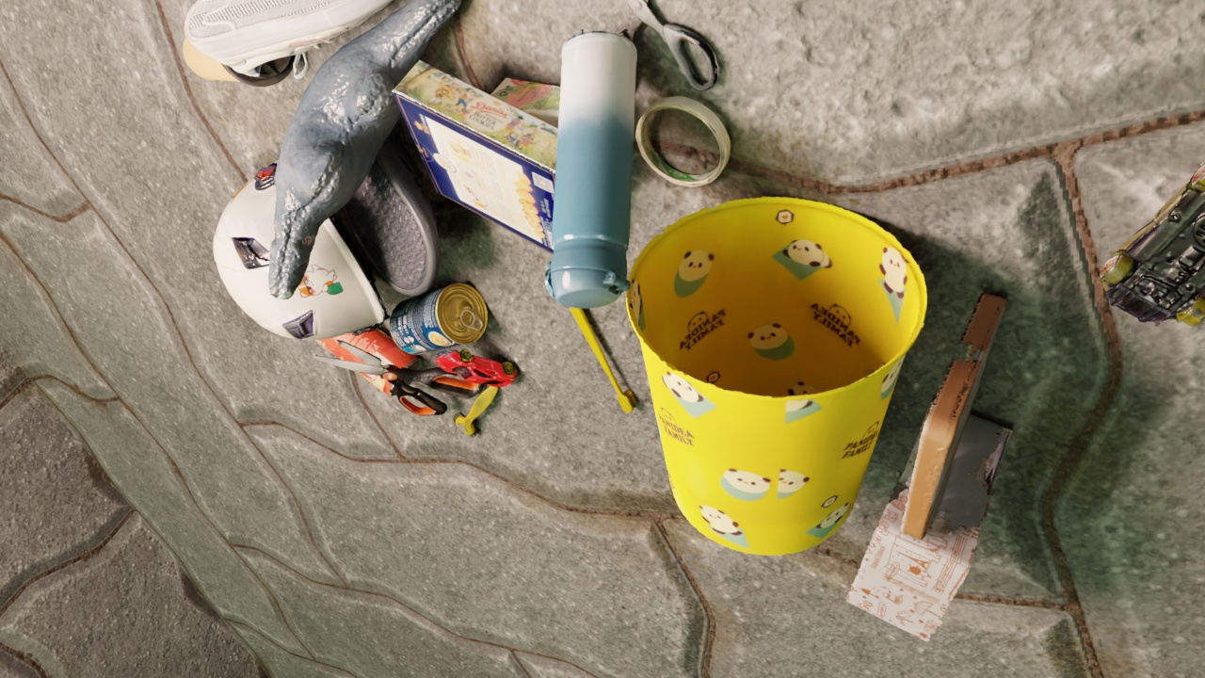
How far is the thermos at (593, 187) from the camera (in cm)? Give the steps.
Opposite edges: (596, 31), (586, 308)
True size across the view ~ 22.5 cm
Size in the image = sqrt((596 - 586)**2 + (308 - 31)**2) = 277 px
Focal length ~ 860 px
Depth = focal length * true size / size in the image = 860 * 22.5 / 277 = 69.9 cm
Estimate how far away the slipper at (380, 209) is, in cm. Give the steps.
Opposite edges: (366, 176), (425, 292)
True size across the view ~ 14.8 cm
Size in the image = sqrt((425 - 366)**2 + (292 - 176)**2) = 130 px
Depth = focal length * true size / size in the image = 860 * 14.8 / 130 = 97.9 cm
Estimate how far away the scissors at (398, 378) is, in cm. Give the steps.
Opposite edges: (319, 340), (447, 408)
True size across the view ~ 19.3 cm
Size in the image = sqrt((447 - 319)**2 + (408 - 340)**2) = 145 px
Depth = focal length * true size / size in the image = 860 * 19.3 / 145 = 114.5 cm
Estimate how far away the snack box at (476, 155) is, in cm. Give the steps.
Opposite edges: (546, 84), (547, 250)
True size across the view ~ 16.1 cm
Size in the image = sqrt((547 - 546)**2 + (250 - 84)**2) = 166 px
Depth = focal length * true size / size in the image = 860 * 16.1 / 166 = 83.4 cm
